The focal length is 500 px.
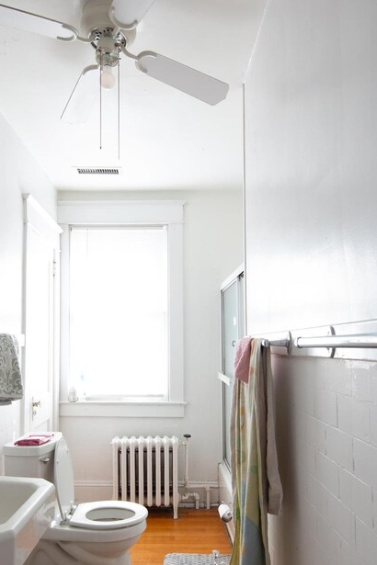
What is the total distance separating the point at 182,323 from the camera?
406 centimetres

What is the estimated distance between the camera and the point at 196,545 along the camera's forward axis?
312 cm

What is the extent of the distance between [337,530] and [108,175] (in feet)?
10.2

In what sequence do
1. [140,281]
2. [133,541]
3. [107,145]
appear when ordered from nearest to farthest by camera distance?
[133,541], [107,145], [140,281]

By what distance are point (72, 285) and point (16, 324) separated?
45.8 inches

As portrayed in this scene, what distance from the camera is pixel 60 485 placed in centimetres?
258

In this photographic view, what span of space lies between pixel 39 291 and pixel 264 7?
7.49 ft

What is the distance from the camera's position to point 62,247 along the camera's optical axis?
162 inches

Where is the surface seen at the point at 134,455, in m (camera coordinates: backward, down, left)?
(-3.73, 1.34, 0.42)

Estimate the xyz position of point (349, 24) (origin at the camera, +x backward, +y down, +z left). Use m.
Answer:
(-1.05, -0.50, -0.32)

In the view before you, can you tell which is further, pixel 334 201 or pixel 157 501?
pixel 157 501

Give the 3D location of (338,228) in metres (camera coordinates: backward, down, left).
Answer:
(-1.11, -0.11, -0.32)

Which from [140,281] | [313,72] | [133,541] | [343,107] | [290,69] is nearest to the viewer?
[343,107]

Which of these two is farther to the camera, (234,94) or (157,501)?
(157,501)

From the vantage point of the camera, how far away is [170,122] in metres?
2.94

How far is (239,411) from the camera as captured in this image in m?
1.82

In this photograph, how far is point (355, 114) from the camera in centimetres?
101

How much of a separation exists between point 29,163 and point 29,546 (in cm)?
245

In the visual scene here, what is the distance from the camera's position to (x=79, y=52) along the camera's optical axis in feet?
7.37

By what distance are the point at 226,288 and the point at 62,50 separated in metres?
2.05

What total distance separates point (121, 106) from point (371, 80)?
201cm

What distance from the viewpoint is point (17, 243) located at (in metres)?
3.01

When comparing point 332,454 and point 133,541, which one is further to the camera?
point 133,541
